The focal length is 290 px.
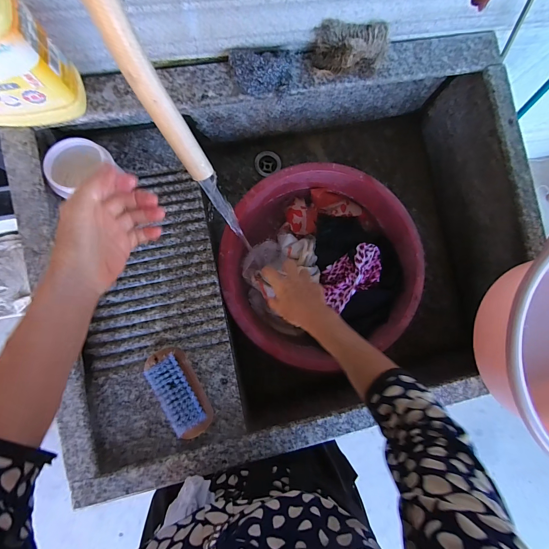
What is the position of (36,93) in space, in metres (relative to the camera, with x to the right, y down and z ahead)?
(-0.280, -0.212, 0.358)

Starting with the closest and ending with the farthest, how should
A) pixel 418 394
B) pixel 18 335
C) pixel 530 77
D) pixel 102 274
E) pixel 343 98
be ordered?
pixel 18 335 < pixel 102 274 < pixel 418 394 < pixel 343 98 < pixel 530 77

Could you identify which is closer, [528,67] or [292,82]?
[292,82]

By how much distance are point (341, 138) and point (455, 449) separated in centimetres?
63.3

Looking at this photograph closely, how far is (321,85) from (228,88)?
0.146 m

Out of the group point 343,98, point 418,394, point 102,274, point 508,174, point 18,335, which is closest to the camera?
point 18,335

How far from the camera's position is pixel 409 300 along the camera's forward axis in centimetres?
55.2

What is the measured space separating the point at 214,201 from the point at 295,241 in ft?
0.857

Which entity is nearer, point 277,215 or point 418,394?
point 418,394

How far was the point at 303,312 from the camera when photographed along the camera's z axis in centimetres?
40.5

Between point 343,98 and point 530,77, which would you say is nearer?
point 343,98

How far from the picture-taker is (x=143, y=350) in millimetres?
460

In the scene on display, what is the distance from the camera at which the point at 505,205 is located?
521 millimetres

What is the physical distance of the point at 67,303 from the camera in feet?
0.832

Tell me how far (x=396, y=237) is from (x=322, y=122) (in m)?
0.304

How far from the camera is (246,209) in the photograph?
54.2 cm

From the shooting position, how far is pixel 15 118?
0.394 meters

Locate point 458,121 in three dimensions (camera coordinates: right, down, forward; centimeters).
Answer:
(36.6, -30.4, 59.2)

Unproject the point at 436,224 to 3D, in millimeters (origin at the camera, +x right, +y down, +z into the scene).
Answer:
(381, -117, 691)

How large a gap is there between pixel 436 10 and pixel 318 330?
0.500 m

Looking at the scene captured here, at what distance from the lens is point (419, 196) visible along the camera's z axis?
0.705 metres

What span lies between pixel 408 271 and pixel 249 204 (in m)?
0.329

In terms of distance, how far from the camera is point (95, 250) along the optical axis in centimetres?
26.4
